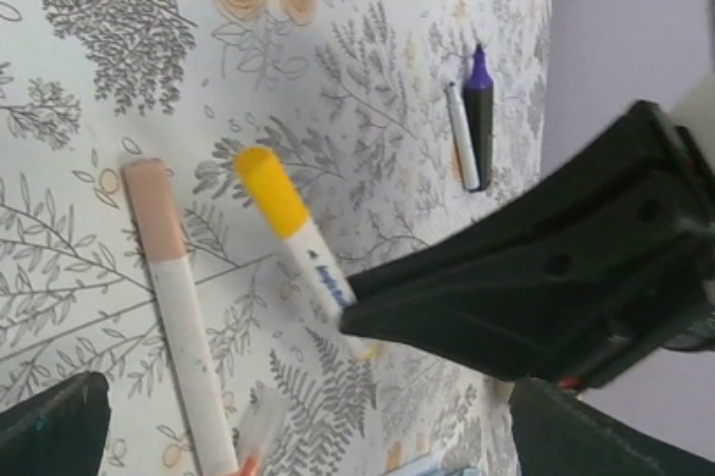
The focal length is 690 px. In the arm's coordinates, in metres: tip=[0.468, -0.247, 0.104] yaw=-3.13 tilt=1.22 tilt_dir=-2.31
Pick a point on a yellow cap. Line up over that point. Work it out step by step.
Yellow cap: pixel (260, 169)
Spot straight below the gripper: (42, 356)
Gap right in the image: about 0.039 m
Gap up in the image: about 0.051 m
Image right, in the arm's axes = (cos(yaw), sin(yaw)) = (cos(-3.13), sin(-3.13)) = (-1.000, -0.012)
Image up, in the arm's axes = (-sin(yaw), cos(yaw)) = (0.012, -1.000)
Move = gap right * image right + gap up * image up = 0.039 * (-1.000, -0.012) + 0.051 * (0.012, -1.000) = (-0.038, -0.051) m
Goal = tip + move = (0.468, -0.247) + (-0.038, -0.051) = (0.430, -0.298) m
Distance to move = sqrt((-0.038)^2 + (-0.051)^2) = 0.064 m
Already lined up (within 0.02 m)? 0.064 >= 0.02, so no
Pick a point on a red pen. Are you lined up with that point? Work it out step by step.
Red pen: pixel (264, 420)
Spot straight below the gripper: (42, 356)
Gap right in the image: about 0.103 m
Gap up in the image: about -0.043 m
Image right, in the arm's axes = (cos(yaw), sin(yaw)) = (cos(-3.13), sin(-3.13)) = (-1.000, -0.012)
Image up, in the arm's axes = (-sin(yaw), cos(yaw)) = (0.012, -1.000)
Move = gap right * image right + gap up * image up = 0.103 * (-1.000, -0.012) + (-0.043) * (0.012, -1.000) = (-0.104, 0.042) m
Goal = tip + move = (0.468, -0.247) + (-0.104, 0.042) = (0.364, -0.205) m
Distance to move = sqrt((-0.104)^2 + 0.042^2) = 0.112 m
Lined up (within 0.02 m)? 0.112 >= 0.02, so no
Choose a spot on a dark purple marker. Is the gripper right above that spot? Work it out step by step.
Dark purple marker: pixel (478, 90)
Spot straight below the gripper: (42, 356)
Gap right in the image: about 0.335 m
Gap up in the image: about 0.125 m
Image right, in the arm's axes = (cos(yaw), sin(yaw)) = (cos(-3.13), sin(-3.13)) = (-1.000, -0.012)
Image up, in the arm's axes = (-sin(yaw), cos(yaw)) = (0.012, -1.000)
Move = gap right * image right + gap up * image up = 0.335 * (-1.000, -0.012) + 0.125 * (0.012, -1.000) = (-0.334, -0.129) m
Goal = tip + move = (0.468, -0.247) + (-0.334, -0.129) = (0.134, -0.376) m
Distance to move = sqrt((-0.334)^2 + (-0.129)^2) = 0.358 m
Lined up (within 0.02 m)? 0.358 >= 0.02, so no
